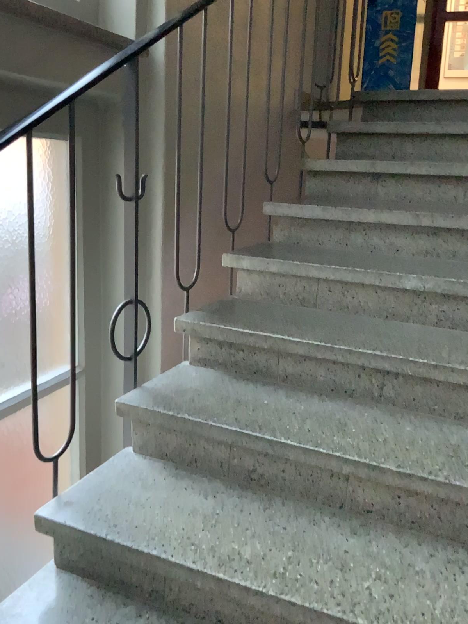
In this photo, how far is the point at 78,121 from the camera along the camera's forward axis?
2.22 meters

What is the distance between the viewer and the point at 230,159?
2271mm

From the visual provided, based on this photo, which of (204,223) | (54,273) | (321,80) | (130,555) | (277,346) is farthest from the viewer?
(321,80)

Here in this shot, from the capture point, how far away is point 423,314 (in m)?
1.91

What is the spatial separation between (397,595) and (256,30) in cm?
186

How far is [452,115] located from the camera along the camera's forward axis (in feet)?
8.71

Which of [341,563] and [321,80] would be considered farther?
[321,80]

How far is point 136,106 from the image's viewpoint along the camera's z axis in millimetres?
2230

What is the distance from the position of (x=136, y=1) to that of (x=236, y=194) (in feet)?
2.46

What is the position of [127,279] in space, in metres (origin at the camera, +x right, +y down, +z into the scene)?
(-0.40, -0.12, 2.35)

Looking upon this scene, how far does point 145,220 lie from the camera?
2327mm

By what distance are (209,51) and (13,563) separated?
1768mm

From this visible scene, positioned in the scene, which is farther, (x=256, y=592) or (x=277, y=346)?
(x=277, y=346)

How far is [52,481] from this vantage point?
1670 millimetres

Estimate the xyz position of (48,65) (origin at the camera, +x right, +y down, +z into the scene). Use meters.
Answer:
(-0.52, -0.69, 1.73)

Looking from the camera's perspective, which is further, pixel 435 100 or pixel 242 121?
pixel 435 100

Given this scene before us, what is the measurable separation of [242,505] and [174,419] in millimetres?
288

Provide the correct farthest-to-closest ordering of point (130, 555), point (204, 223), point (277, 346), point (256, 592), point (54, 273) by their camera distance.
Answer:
point (204, 223), point (277, 346), point (54, 273), point (130, 555), point (256, 592)

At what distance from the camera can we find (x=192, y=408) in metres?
1.70

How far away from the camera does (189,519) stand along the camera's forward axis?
1.45m

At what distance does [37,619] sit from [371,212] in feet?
5.37

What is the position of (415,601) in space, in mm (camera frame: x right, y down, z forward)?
(345, 552, 1203)

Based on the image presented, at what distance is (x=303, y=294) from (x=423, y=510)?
858 millimetres
